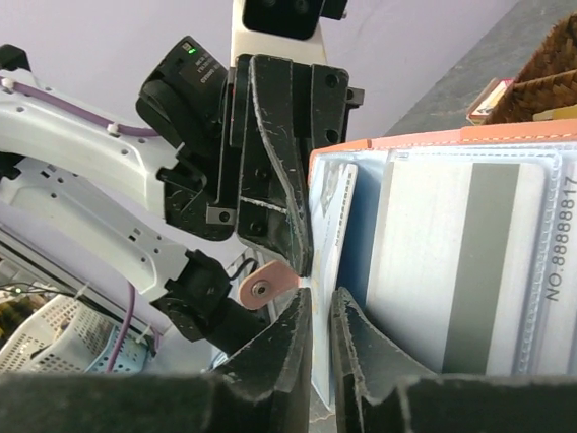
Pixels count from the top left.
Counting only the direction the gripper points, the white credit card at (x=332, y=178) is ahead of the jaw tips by 4.0 centimetres.
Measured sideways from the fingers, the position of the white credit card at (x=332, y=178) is 0.4 centimetres to the right.
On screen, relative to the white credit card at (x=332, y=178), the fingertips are lower.
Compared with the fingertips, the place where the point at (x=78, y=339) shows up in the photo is lower.
